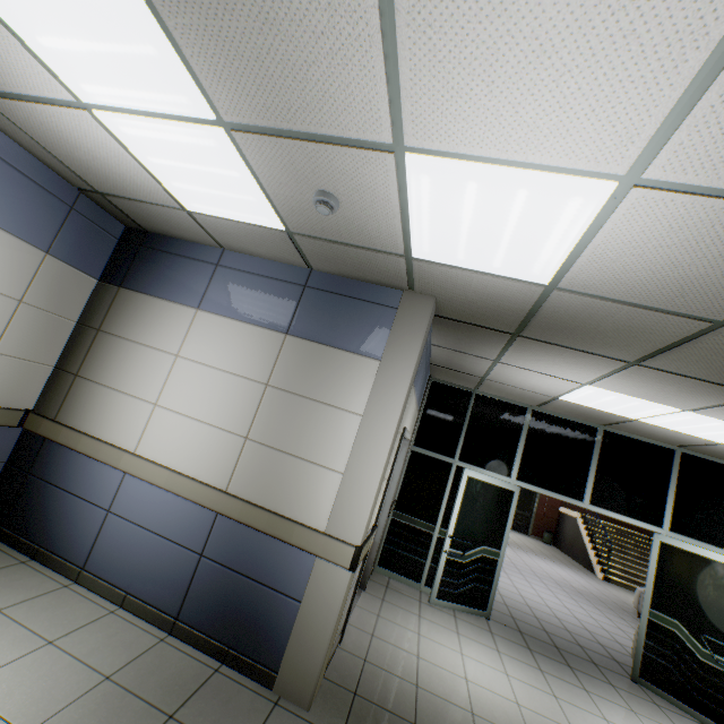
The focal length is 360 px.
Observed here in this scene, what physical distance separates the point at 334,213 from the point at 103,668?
11.0 feet

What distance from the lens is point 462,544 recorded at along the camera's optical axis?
5.42 m

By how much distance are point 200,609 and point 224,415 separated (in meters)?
1.54

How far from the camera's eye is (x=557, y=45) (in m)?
1.14

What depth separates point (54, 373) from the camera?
146 inches

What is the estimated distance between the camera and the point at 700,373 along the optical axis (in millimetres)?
2957

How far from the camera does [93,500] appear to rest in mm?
3289

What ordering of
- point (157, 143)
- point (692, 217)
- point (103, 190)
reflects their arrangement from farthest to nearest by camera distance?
point (103, 190), point (157, 143), point (692, 217)

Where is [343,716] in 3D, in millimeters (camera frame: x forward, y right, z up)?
(2643, -136, -2589)

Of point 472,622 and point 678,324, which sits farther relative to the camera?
point 472,622

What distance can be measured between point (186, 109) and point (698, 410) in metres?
5.14

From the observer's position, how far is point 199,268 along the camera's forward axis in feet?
12.2

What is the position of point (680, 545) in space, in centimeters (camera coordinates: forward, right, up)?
(505, 445, -257)

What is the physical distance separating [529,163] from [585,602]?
1019cm

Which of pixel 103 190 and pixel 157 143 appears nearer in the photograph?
pixel 157 143

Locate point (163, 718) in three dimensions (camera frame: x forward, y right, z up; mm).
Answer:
(2168, -1189, -2137)

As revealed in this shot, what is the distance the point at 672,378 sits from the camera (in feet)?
10.5

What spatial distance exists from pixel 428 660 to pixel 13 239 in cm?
559

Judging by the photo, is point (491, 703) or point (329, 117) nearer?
point (329, 117)

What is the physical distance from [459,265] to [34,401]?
4265 millimetres

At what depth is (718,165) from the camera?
1.33 metres

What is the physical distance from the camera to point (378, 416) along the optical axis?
3.02 m

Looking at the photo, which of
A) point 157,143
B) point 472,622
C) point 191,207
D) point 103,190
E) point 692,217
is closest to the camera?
point 692,217
